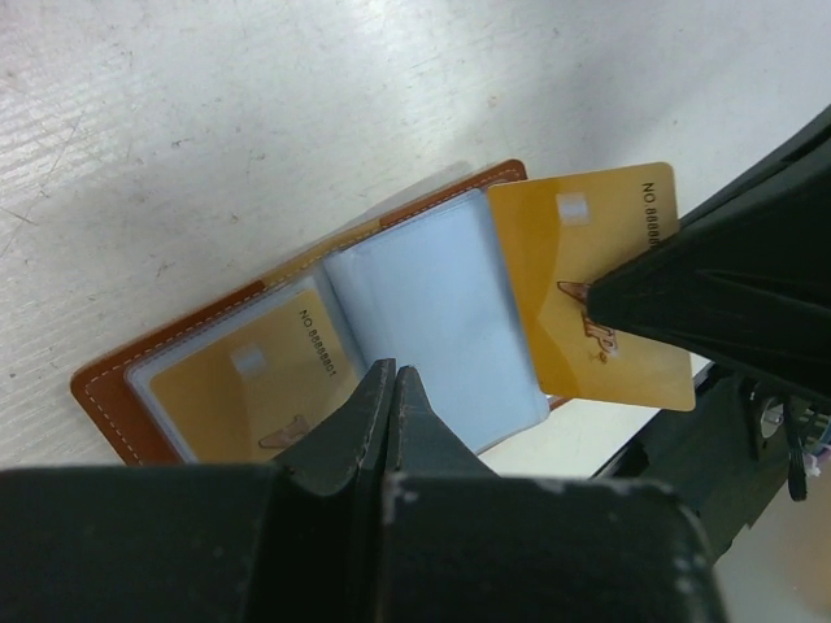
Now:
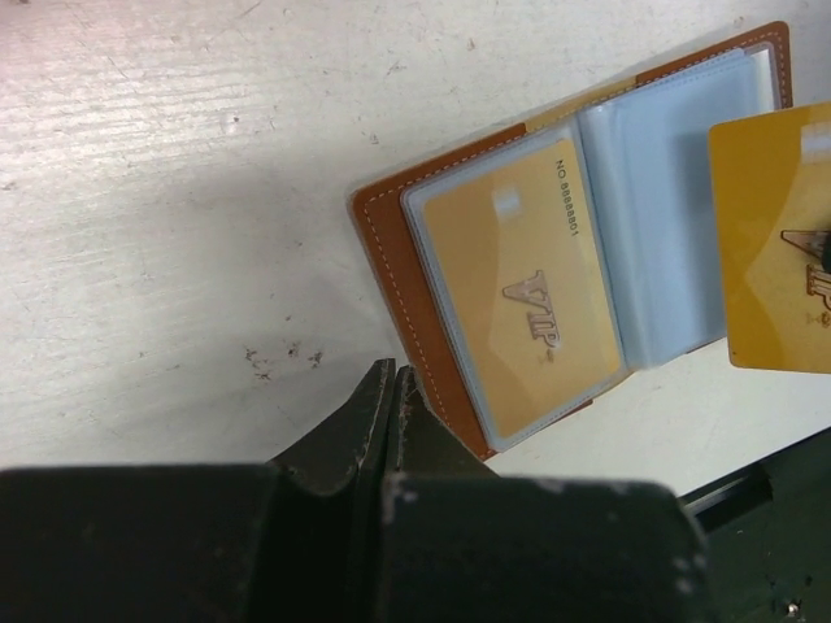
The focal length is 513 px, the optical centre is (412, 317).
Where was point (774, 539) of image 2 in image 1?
hidden
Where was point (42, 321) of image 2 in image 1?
out of view
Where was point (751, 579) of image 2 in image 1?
hidden
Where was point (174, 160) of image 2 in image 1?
out of view
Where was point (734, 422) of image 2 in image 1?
[595, 422]
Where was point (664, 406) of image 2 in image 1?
[527, 438]
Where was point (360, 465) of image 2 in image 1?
on the gripper
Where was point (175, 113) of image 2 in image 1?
out of view
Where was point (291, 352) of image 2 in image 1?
hidden
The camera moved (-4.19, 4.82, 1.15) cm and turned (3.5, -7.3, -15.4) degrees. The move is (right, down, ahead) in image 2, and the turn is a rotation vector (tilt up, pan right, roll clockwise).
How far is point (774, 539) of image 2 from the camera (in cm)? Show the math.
Match in image 1: hidden, so can't triangulate
Depth by eye ≈ 26.9 cm
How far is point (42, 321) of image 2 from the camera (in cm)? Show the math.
Match in image 1: out of view, so can't triangulate
Depth by eye ≈ 12.5 cm
